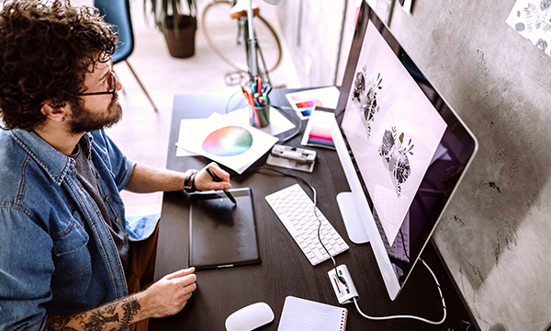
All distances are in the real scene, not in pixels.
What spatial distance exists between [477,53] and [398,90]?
0.75 feet

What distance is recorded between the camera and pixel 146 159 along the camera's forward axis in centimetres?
232

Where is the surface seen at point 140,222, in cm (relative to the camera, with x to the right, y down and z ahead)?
(-50, 21, 128)

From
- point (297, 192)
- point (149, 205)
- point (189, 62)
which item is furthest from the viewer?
point (189, 62)

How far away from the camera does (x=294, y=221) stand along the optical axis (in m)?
1.02

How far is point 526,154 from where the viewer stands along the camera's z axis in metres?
0.67

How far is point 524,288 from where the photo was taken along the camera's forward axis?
0.70 m

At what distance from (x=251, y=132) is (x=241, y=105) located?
0.68ft

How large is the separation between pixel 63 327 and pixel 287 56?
2.99 meters

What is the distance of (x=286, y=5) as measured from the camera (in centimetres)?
322

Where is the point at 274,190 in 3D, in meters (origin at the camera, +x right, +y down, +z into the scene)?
(0.00, 0.08, 1.12)

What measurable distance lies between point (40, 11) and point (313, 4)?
6.10 feet

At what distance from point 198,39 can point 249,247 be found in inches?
129

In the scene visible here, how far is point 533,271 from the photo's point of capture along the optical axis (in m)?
0.67

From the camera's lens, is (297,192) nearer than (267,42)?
Yes

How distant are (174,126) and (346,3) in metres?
1.01

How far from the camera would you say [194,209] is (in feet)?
3.50

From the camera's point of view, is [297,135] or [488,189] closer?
[488,189]

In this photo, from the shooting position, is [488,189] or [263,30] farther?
[263,30]

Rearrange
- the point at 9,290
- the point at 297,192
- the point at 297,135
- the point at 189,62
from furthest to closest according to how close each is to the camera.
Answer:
the point at 189,62 → the point at 297,135 → the point at 297,192 → the point at 9,290

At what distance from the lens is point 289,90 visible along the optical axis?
1.56 m

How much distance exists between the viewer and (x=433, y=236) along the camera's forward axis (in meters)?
1.00

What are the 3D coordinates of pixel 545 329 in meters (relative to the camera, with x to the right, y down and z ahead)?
(0.51, 0.31, 0.65)
